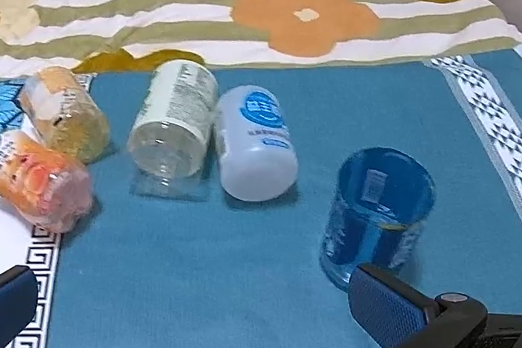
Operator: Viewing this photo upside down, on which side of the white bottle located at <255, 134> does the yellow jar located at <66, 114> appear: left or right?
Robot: right
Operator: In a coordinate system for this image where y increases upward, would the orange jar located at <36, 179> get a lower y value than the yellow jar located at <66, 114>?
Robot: yes
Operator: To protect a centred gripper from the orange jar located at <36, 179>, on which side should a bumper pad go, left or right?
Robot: left
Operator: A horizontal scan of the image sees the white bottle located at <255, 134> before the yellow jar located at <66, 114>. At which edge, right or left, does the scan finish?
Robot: left
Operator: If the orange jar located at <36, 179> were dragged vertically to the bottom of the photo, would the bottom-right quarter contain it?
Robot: no
